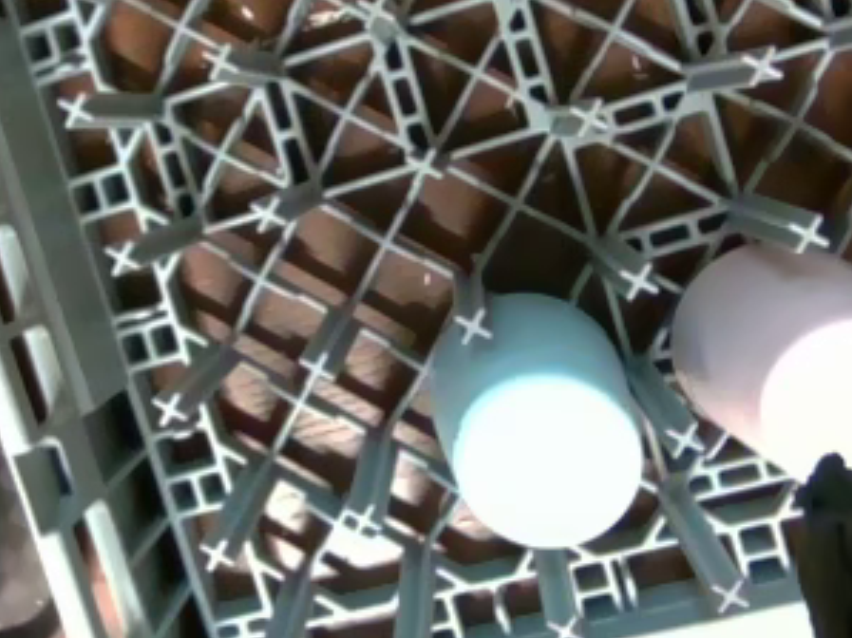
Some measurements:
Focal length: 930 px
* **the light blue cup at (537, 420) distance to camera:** 281 mm.
